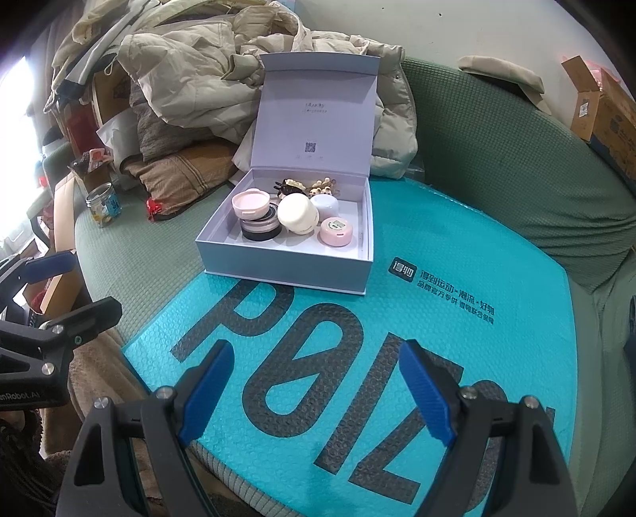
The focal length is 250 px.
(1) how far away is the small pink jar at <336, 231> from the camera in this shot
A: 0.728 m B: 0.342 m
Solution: B
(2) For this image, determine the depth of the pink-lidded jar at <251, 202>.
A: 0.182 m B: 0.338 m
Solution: B
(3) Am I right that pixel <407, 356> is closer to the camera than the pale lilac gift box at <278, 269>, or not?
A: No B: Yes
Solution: B
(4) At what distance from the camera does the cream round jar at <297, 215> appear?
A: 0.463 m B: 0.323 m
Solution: B
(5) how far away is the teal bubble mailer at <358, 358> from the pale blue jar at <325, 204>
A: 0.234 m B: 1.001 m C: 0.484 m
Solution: A
